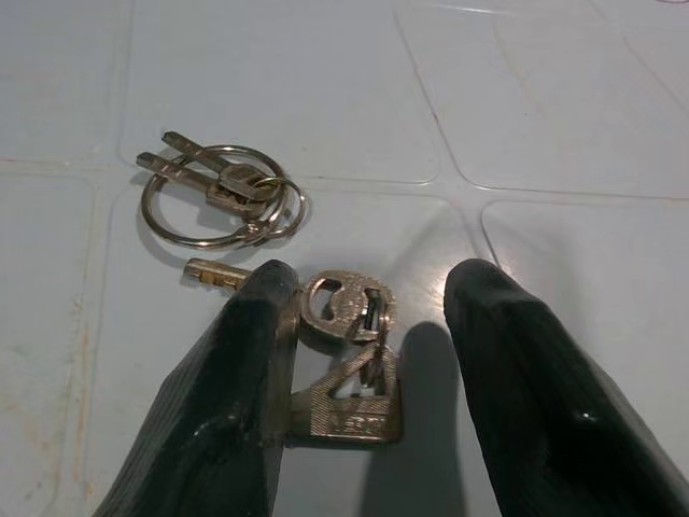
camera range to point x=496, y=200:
14.5 centimeters.
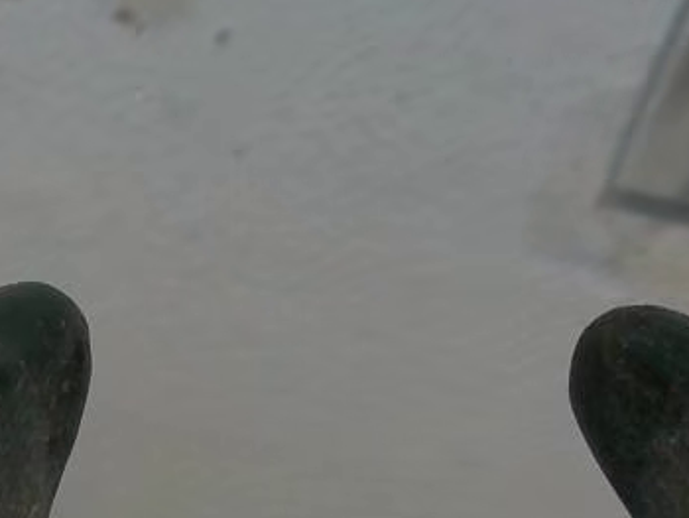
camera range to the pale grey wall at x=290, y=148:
21.9 centimeters.
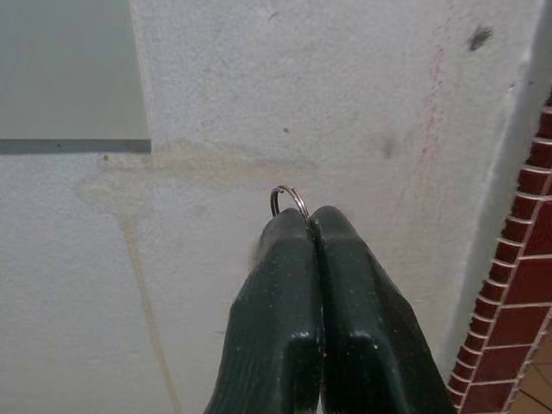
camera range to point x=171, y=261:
29.4 centimeters.
